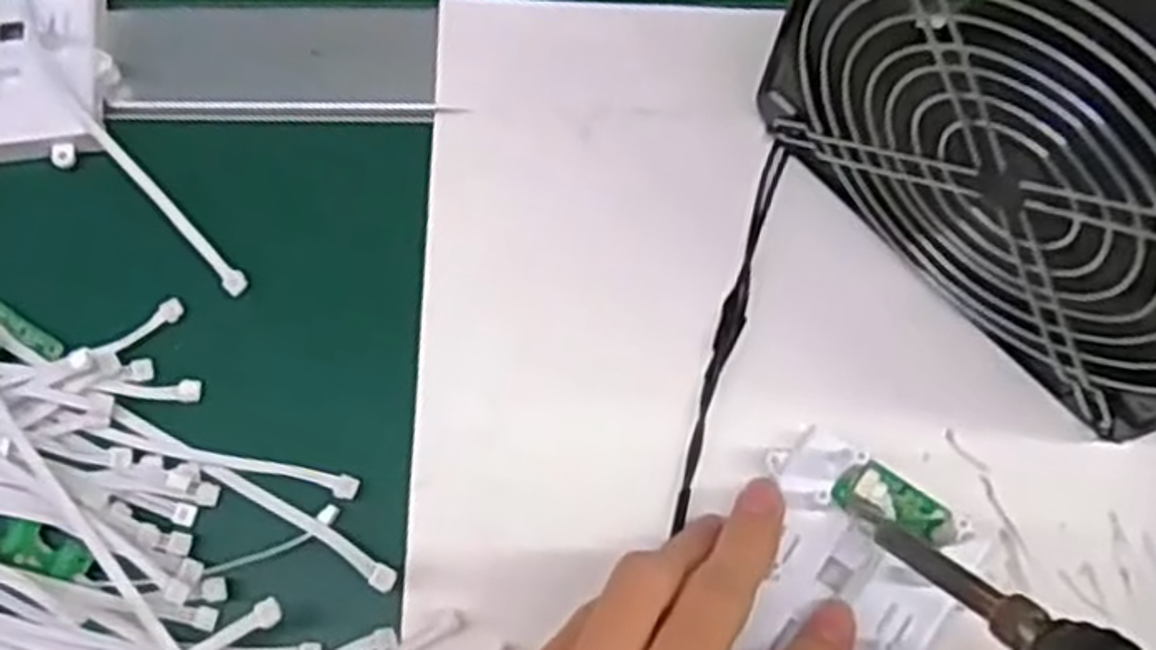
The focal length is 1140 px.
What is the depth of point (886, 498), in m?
0.322
